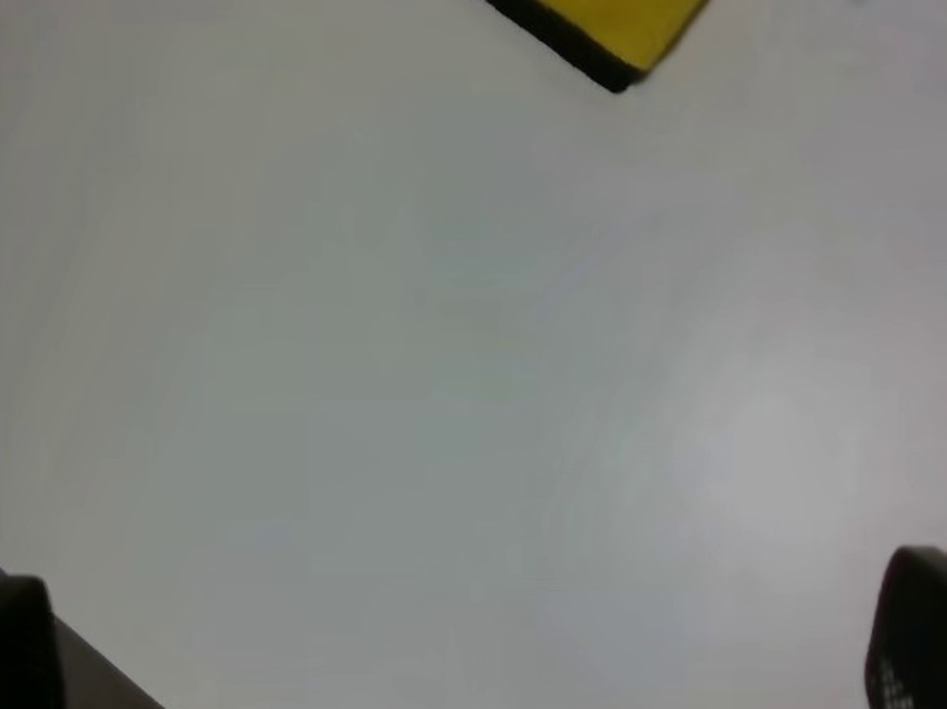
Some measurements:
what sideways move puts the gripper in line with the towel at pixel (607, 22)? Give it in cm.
5.8 centimetres to the right

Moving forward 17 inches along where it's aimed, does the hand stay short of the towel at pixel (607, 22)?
No

